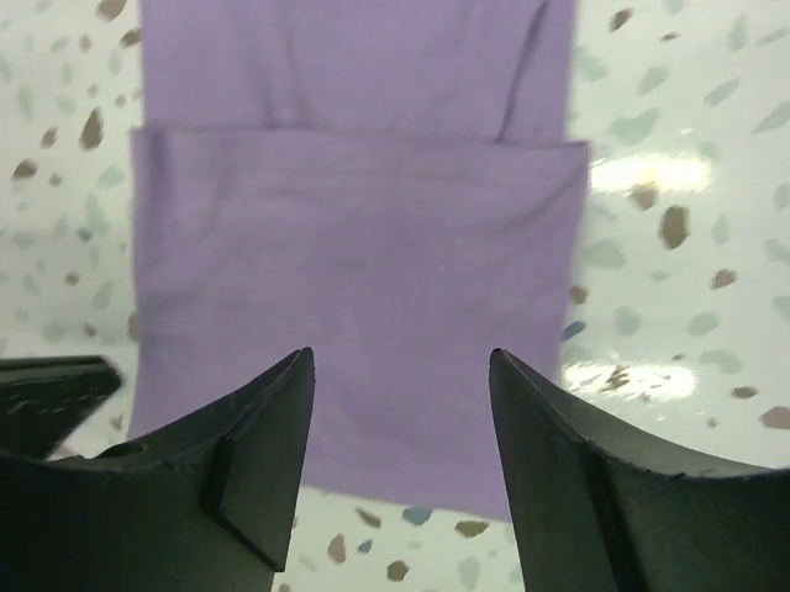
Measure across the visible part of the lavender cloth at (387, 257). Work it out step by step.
True size ~ 25.5 cm
Edge pixels: (135, 255), (571, 259)
Size in pixels = sqrt((571 - 135)**2 + (259 - 255)**2) = 436 px
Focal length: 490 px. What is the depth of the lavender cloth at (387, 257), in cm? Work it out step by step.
Depth = focal length * true size / size in pixels = 490 * 25.5 / 436 = 28.7 cm
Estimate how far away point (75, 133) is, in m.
0.292
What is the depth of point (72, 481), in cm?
4.4
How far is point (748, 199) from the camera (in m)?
0.223
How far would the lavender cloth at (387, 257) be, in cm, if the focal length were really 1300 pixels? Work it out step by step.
Depth = focal length * true size / size in pixels = 1300 * 25.5 / 436 = 76.0 cm
